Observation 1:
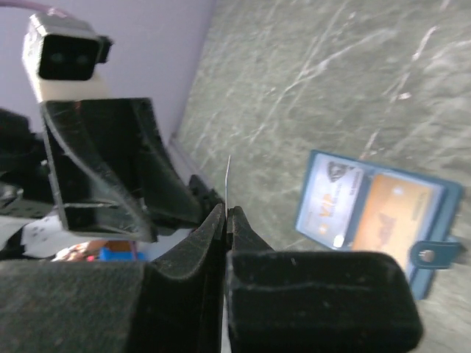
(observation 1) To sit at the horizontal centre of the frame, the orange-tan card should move left.
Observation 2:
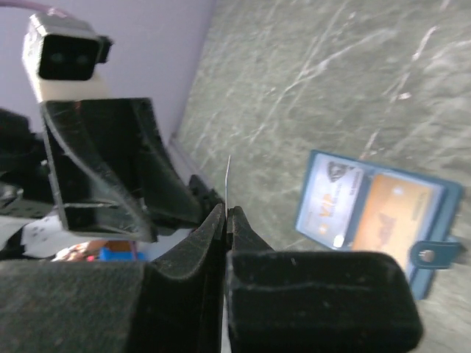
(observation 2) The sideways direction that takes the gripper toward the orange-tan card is right.
